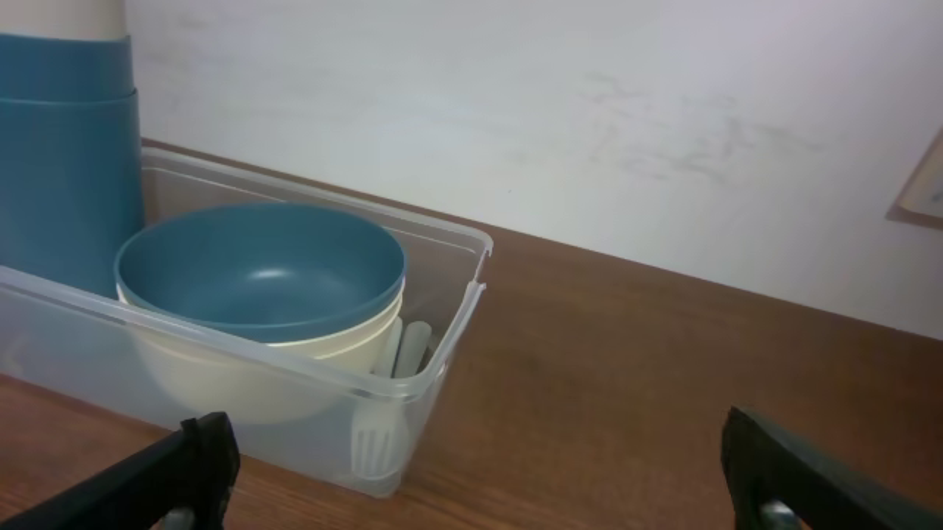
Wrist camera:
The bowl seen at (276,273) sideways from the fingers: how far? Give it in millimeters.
151 millimeters left
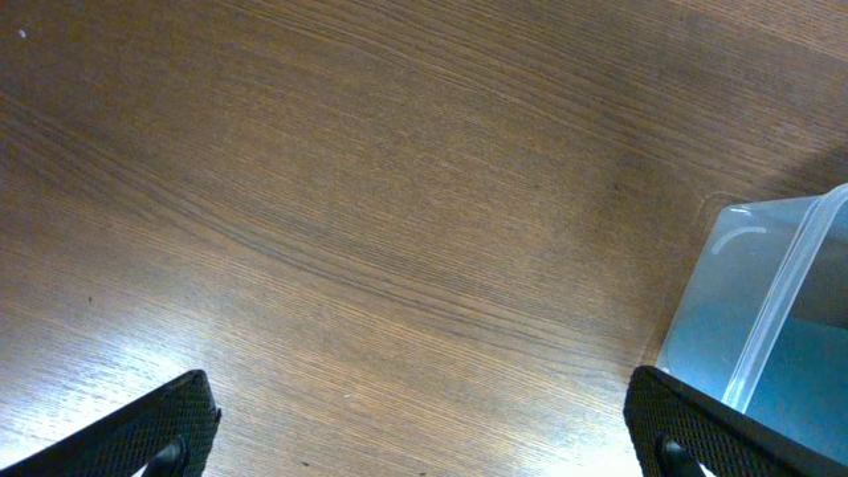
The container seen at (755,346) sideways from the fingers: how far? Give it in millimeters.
156 millimeters right
